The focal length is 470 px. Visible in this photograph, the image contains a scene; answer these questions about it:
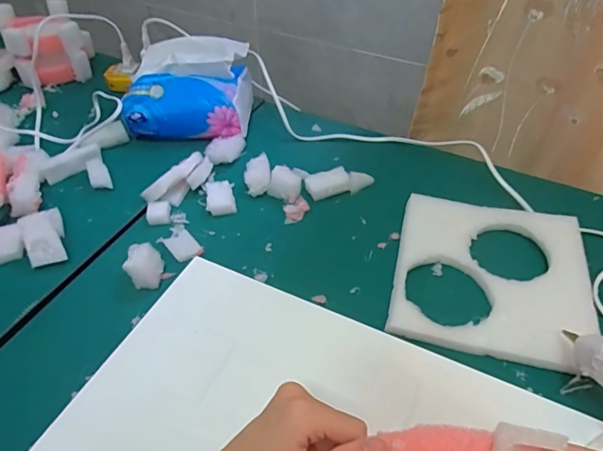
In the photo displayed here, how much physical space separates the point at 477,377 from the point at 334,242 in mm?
190

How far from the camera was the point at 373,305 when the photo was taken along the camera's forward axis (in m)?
0.444

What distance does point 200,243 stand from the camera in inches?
19.68

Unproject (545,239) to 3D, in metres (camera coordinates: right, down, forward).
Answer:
(0.250, 0.014, 0.477)

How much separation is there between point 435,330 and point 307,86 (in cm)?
52.9

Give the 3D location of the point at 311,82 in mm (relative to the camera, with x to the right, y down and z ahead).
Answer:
(17, -247, 800)

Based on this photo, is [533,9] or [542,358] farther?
[533,9]

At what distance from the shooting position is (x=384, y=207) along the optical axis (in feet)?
1.746

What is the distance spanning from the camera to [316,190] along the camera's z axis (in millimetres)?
539

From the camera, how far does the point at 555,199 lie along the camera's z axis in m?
0.530

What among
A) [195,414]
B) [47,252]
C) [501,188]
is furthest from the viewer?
[501,188]

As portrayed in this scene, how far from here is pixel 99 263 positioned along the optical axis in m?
0.485

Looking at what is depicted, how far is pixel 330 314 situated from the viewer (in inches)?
16.75

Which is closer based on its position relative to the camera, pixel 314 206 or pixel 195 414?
pixel 195 414

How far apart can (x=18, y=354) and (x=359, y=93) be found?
1.965 feet

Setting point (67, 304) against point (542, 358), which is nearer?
point (542, 358)

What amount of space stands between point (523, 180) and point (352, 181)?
200mm

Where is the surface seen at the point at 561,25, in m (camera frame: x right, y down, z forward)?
(0.321, -0.246, 0.575)

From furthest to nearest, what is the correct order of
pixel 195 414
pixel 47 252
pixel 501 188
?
1. pixel 501 188
2. pixel 47 252
3. pixel 195 414

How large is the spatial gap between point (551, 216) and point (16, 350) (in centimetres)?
55.6

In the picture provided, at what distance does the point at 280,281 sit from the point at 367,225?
0.403 feet

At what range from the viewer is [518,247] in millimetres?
476

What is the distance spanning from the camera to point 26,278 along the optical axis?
468 mm
